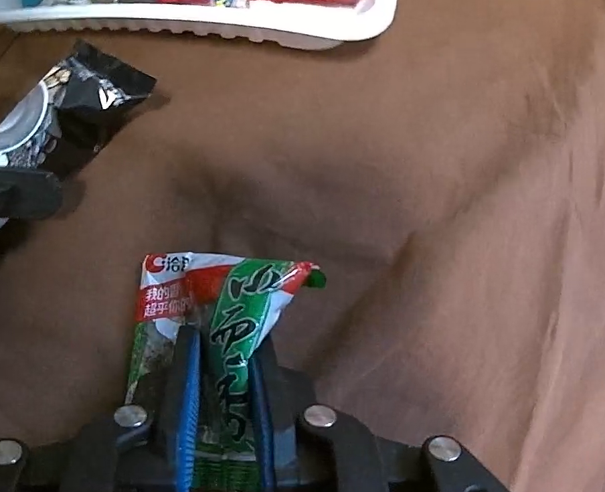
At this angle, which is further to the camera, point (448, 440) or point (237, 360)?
point (237, 360)

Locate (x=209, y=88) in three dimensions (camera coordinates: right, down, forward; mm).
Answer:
(-41, -73, 176)

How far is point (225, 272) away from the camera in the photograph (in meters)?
0.12

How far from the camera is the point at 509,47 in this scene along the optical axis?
0.19 meters

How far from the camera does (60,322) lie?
0.437ft

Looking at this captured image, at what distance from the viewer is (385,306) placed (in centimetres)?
13.8

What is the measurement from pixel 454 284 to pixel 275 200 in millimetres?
73

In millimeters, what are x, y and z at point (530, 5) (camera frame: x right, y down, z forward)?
(165, -156, 212)

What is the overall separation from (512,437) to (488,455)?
0.037 ft

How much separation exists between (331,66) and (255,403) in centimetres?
15.4

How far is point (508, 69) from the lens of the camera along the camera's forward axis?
18.5cm

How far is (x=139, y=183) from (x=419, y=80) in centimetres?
13.6

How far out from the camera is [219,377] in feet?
0.34

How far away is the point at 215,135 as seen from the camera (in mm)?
166

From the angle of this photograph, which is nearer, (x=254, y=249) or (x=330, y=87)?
(x=254, y=249)

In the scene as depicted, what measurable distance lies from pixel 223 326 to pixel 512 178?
0.432 ft

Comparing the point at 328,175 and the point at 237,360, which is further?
the point at 328,175

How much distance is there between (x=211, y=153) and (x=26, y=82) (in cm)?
13.6

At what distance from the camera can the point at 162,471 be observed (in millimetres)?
65

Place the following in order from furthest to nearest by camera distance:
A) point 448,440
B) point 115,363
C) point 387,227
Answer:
point 387,227
point 115,363
point 448,440

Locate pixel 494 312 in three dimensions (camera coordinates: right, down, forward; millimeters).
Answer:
(71, 24, 137)

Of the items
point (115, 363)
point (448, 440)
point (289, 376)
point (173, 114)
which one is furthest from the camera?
point (173, 114)

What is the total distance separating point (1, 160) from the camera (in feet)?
0.39
